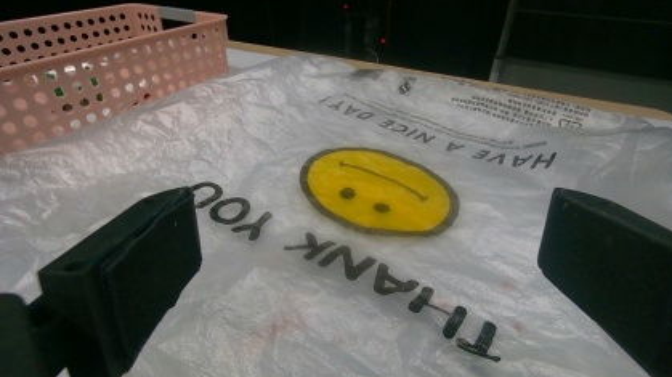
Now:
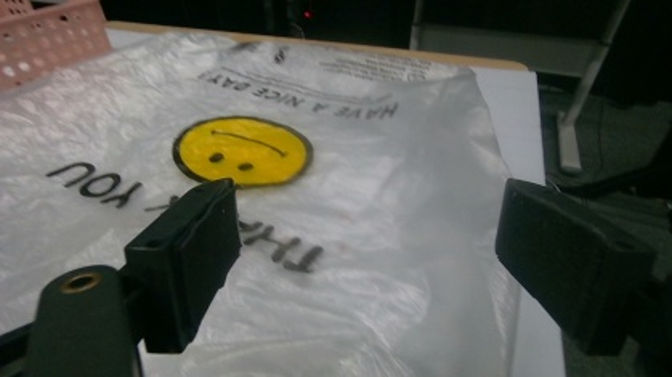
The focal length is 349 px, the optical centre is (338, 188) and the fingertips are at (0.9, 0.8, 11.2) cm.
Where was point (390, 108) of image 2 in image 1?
[545, 157]
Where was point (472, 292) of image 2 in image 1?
out of view
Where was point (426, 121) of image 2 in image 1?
[605, 179]
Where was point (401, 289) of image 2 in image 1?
out of view
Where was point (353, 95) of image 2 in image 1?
[492, 137]
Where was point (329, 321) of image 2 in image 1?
out of view
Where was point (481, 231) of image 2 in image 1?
out of view
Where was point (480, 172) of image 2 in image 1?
out of view
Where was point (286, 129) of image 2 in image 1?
[420, 168]
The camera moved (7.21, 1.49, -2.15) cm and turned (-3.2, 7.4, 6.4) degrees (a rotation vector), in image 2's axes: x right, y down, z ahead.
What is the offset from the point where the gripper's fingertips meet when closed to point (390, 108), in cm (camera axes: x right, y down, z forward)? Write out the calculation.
In image 1: (545, 157)
Lens distortion: small
With the camera's turn undone = (545, 157) rotated by (3.2, -7.4, -6.4) degrees = (484, 121)
Disparity in x = 484 − 390 = 94 px
Pixels from centre = 484 − 338 = 146 px
Depth = (focal length × move right − pixels from centre × move ahead) ÷ disparity = (349 × 7.21 − 146 × (-2.15)) ÷ 94 = (2516.29 − (-313.9)) ÷ 94 = 2830.19 ÷ 94 = 30.1 cm
Right of the camera = (x − centre x) × depth ÷ focal length = (390 − 338) × 30.1 ÷ 349 = 4.5 cm
Down from the camera = (y − centre y) × depth ÷ focal length = (108 − 188) × 30.1 ÷ 349 = -6.9 cm
Offset = (right, down, depth) − fingertips = (4.5, -6.9, 30.1) − (0.9, 0.8, 11.2) = (3.6, -7.7, 18.9) cm
Between the fingers? no
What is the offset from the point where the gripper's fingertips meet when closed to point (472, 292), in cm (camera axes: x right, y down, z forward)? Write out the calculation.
In image 1: out of view, so can't triangulate
Estimated depth ≈ 17.4 cm
Right of the camera = (x − centre x) × depth ÷ focal length = (472 − 338) × 17.4 ÷ 349 = 6.7 cm
Down from the camera = (y − centre y) × depth ÷ focal length = (292 − 188) × 17.4 ÷ 349 = 5.2 cm
Offset = (right, down, depth) − fingertips = (6.7, 5.2, 17.4) − (0.9, 0.8, 11.2) = (5.8, 4.4, 6.2) cm
Between the fingers? no
